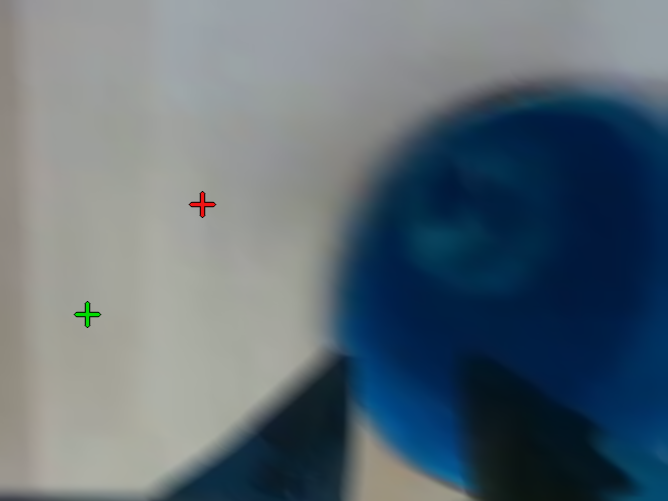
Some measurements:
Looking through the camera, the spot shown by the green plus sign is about 23.1 cm away.
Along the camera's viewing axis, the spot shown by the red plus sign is 21.5 cm out.
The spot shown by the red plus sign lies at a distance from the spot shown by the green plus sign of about 6.6 cm.
